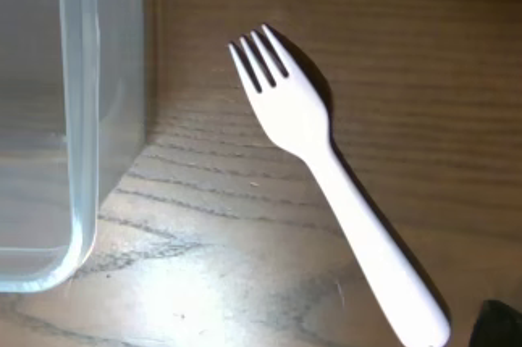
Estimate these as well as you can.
(1) Which way — right or left — should the gripper move to back off from the white fork @ (338, 204)?
a: right
b: left
Solution: b
(2) Say the robot moves its gripper 50 millimetres forward in the direction it's pointing. Would the fingertips end up past where they'd be level with the white fork @ (338, 204)?
a: Yes
b: No
Solution: b
